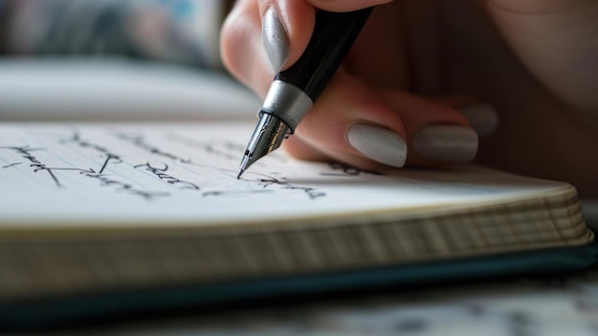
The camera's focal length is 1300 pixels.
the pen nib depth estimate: 10.4 inches.
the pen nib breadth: 0.2 inches.
